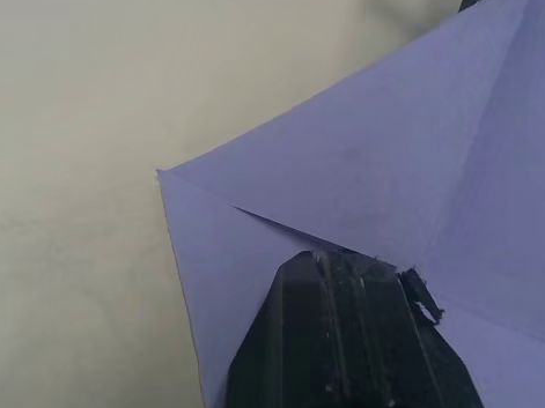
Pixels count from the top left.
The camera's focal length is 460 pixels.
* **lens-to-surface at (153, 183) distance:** 112 millimeters.
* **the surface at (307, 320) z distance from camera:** 63 millimeters.
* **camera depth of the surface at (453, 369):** 62 millimeters.
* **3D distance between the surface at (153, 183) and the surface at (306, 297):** 59 millimeters.
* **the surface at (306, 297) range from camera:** 68 millimeters.
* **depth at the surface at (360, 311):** 65 millimeters.
